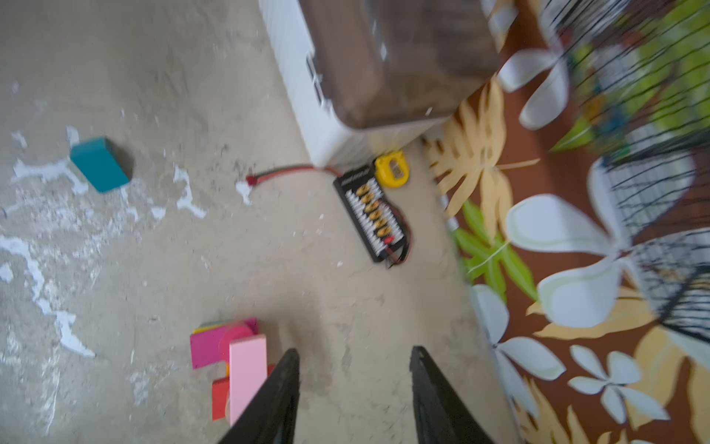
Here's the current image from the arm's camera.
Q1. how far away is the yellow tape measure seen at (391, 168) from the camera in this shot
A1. 42.2 centimeters

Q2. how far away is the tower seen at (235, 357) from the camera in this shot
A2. 20.7 centimeters

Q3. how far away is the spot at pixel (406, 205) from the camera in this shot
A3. 44.9 centimeters

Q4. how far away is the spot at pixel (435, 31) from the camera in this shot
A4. 21.7 centimeters

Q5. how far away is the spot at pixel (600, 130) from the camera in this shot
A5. 29.0 centimeters

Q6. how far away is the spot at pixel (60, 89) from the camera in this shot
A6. 27.7 centimeters

